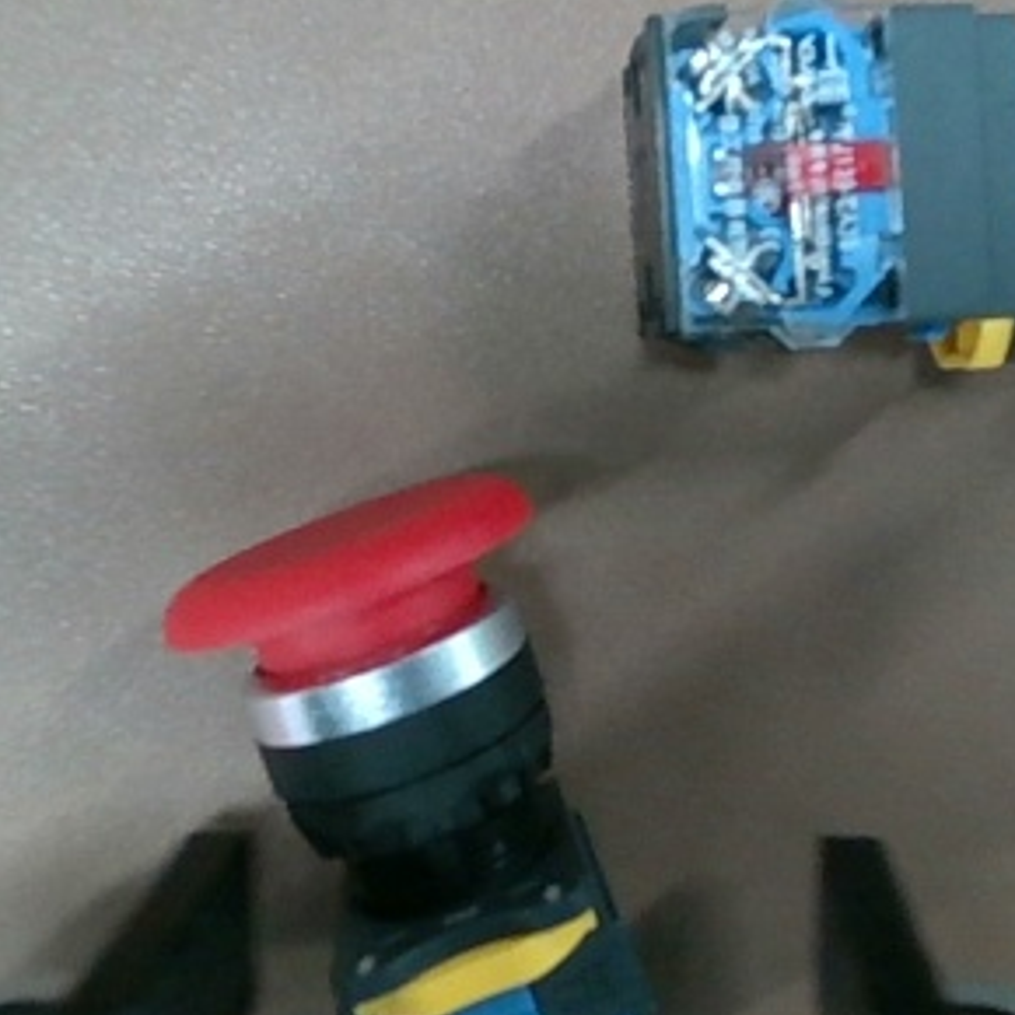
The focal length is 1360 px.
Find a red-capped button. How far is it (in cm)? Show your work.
Location: (365, 586)
Opposite edges: (201, 649), (528, 522)
Span in pixels = √((528 − 201)² + (649 − 522)²) = 351 px
Physical span ≈ 3.3 cm
Depth = focal length × physical span ÷ span in pixels = 1360 × 3.3 ÷ 351 = 12.8 cm
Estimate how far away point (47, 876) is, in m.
0.15
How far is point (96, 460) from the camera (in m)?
0.15
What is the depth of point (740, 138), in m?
0.14
